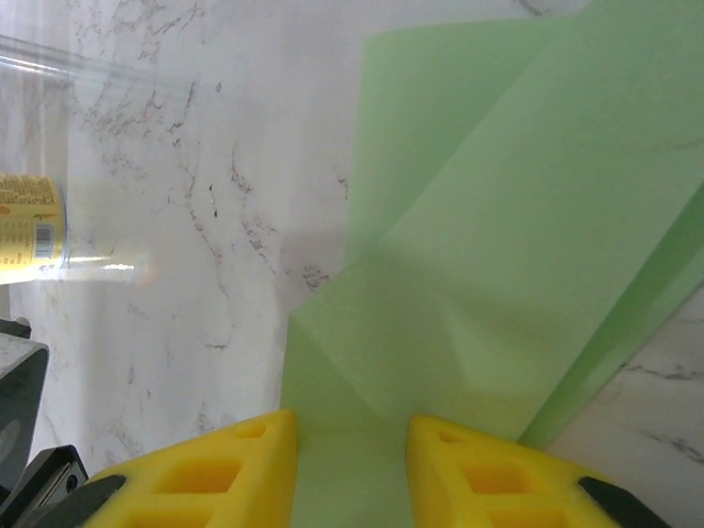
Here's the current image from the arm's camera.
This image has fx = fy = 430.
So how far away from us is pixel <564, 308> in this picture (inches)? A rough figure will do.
~3in
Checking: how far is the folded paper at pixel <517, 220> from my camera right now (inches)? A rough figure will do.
~3in
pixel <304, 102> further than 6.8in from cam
No
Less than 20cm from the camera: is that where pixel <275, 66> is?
Yes
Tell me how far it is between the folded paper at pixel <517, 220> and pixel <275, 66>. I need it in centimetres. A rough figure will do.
~9cm
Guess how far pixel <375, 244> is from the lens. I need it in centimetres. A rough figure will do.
~10cm
